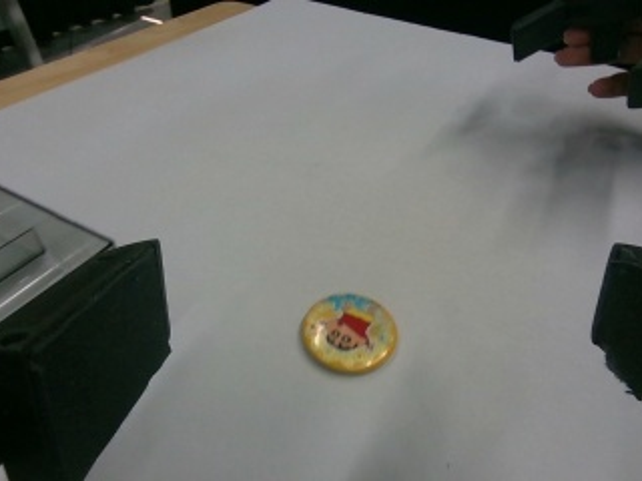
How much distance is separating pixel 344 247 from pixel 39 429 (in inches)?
7.78

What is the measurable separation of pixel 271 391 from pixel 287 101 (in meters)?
0.264

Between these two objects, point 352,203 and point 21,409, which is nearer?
point 21,409

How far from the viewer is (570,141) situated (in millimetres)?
339

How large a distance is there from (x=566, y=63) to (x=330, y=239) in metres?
0.224

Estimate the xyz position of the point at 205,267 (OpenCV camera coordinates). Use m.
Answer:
(-0.062, 0.014, 0.236)

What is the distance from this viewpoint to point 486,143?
1.100 feet

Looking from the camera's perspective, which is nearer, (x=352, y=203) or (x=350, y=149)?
(x=352, y=203)

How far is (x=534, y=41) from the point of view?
0.295 meters

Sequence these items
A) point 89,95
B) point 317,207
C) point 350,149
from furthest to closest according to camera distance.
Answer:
point 89,95
point 350,149
point 317,207

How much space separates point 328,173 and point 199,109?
134 millimetres

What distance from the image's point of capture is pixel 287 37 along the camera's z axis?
486 mm

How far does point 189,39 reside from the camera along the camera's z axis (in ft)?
1.542

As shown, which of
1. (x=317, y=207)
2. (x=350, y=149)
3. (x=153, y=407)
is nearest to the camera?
(x=153, y=407)

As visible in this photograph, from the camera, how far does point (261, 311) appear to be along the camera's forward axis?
0.216 meters

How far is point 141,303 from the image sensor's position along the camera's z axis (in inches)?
3.14

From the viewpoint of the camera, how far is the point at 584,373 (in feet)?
0.636

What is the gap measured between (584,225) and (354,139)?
17.0 cm

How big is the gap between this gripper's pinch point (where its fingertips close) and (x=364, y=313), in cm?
10.0

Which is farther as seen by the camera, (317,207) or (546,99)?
(546,99)

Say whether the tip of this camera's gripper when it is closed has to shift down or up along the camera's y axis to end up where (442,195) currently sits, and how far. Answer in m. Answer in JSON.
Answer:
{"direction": "up", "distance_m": 0.037}

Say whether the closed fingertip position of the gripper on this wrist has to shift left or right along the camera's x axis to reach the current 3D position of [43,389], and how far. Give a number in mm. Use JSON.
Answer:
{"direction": "left", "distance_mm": 51}

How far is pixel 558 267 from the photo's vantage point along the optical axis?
0.241 metres

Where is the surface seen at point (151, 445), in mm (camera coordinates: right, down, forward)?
(-65, 79, 169)

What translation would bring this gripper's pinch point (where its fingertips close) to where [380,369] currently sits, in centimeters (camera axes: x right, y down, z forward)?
(1.2, 5.0, 8.1)

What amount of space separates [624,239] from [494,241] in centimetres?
8.3

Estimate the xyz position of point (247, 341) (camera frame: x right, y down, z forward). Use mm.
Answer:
(-34, 47, 203)
